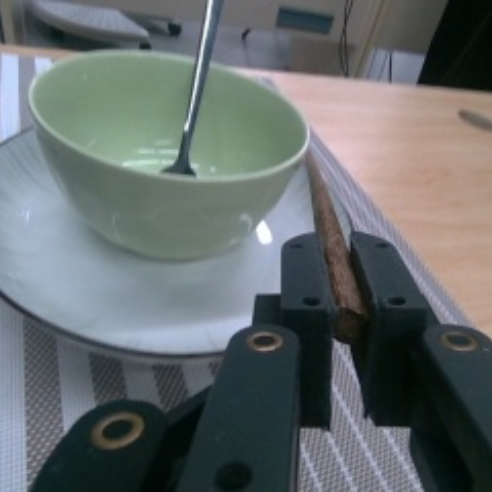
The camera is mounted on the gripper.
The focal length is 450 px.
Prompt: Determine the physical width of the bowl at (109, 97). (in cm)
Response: approximately 9.7 centimeters

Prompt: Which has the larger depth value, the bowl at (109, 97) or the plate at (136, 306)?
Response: the bowl

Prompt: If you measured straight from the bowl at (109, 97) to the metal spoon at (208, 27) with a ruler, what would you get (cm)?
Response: approximately 6.6 centimeters

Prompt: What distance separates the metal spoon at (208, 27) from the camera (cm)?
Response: approximately 24.0 centimeters

